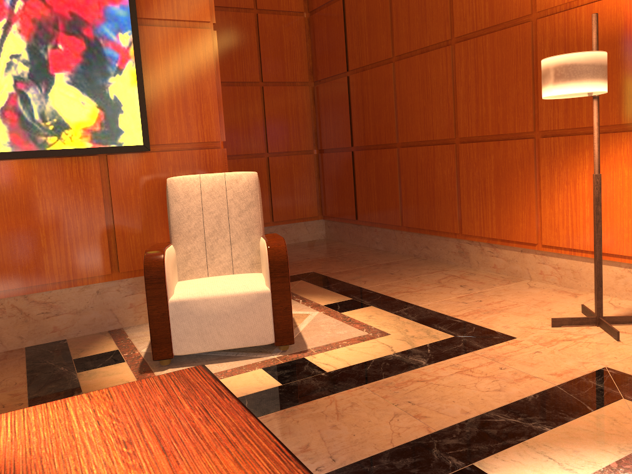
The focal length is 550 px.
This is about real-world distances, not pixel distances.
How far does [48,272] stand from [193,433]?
269 centimetres

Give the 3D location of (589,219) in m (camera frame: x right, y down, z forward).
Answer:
(1.77, -0.12, 3.57)

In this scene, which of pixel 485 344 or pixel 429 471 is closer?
pixel 429 471

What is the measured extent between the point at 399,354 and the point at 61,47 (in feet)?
8.51

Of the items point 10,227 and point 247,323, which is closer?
point 247,323

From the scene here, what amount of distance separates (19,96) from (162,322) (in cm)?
156

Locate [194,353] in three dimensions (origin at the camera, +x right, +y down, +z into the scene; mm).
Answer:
(-631, 602, 2896)

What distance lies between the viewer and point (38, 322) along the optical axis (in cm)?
339

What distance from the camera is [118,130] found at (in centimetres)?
340

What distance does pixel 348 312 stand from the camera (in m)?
3.62

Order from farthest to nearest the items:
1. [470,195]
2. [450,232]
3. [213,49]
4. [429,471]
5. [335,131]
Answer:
[335,131], [450,232], [470,195], [213,49], [429,471]

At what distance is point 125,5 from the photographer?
3340 millimetres

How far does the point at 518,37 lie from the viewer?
12.6 feet

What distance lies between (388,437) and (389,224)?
3618 mm

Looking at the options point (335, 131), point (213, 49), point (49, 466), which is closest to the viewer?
point (49, 466)

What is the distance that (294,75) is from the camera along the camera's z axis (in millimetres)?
6367

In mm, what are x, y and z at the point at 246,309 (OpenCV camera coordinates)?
(-363, 377, 2894)

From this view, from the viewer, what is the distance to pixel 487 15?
13.3 feet

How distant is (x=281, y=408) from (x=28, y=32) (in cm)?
253

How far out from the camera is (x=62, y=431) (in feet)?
3.58

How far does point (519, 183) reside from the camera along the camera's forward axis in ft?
13.2

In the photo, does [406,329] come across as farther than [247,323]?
Yes

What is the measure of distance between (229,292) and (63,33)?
72.0 inches
